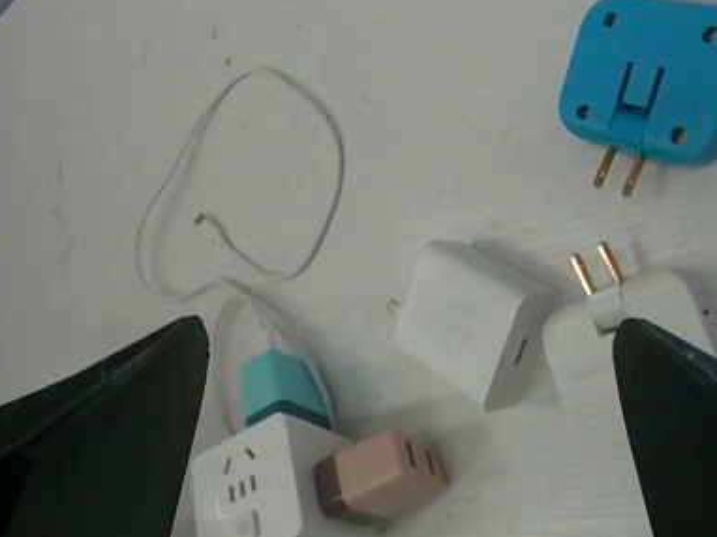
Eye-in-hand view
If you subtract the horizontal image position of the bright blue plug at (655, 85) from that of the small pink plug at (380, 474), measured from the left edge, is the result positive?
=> no
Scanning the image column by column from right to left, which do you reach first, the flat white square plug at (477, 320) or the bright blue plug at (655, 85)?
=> the bright blue plug
